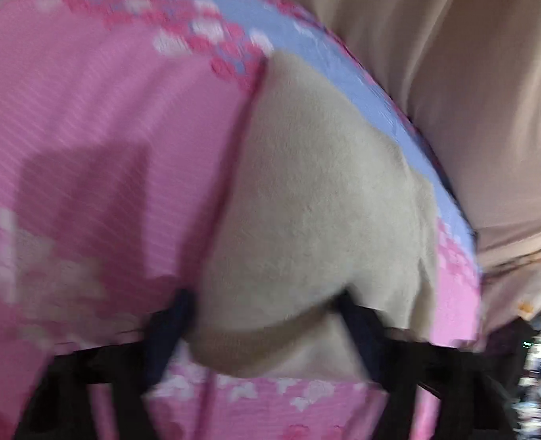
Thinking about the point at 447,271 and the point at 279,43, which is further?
the point at 447,271

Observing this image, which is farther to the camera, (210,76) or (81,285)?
(210,76)

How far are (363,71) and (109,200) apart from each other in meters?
0.532

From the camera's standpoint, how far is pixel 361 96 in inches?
14.44

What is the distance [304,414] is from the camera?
159mm

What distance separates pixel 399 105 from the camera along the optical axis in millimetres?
495

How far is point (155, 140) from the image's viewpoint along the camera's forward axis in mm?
147

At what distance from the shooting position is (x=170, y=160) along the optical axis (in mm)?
151

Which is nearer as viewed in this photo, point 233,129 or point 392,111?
point 233,129

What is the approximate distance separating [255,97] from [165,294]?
0.604 ft

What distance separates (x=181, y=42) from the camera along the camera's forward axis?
0.582ft

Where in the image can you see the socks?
(315,211)

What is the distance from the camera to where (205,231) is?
15.3cm

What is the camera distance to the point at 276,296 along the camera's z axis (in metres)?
0.118

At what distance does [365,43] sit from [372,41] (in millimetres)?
19

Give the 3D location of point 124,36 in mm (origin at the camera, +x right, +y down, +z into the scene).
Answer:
(-132, -170, 146)

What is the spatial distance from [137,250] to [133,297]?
28mm

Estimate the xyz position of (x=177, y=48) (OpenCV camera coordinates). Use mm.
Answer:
(-85, -161, 174)
